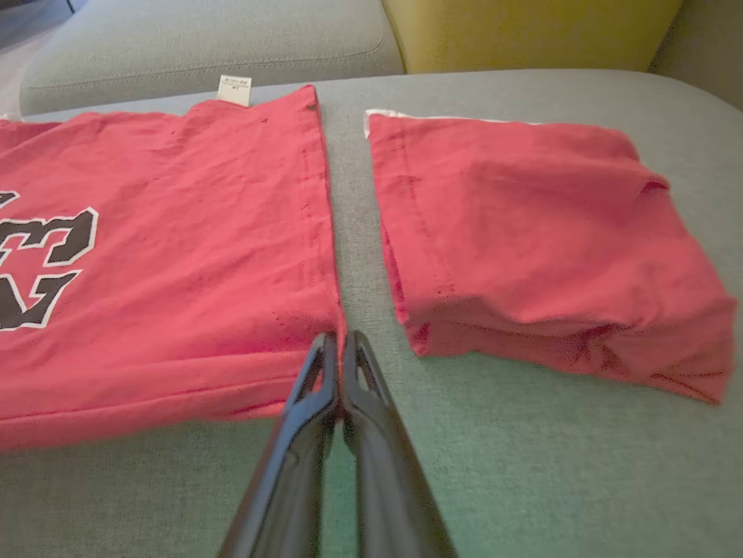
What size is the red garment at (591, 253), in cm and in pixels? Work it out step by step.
Physical span ≈ 14.7 cm
Edge pixels: (381, 220), (717, 274)
Span in the image = √((717 − 381)² + (274 − 220)²) = 340 px
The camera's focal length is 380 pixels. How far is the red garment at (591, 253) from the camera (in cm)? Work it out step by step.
Distance from the camera = focal length × physical span ÷ span in the image = 380 × 14.7 ÷ 340 = 16.4 cm
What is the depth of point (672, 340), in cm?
14.4
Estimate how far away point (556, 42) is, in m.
0.446
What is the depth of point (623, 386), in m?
0.166
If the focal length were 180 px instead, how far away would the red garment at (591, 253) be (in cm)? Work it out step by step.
Distance from the camera = focal length × physical span ÷ span in the image = 180 × 14.7 ÷ 340 = 7.8 cm
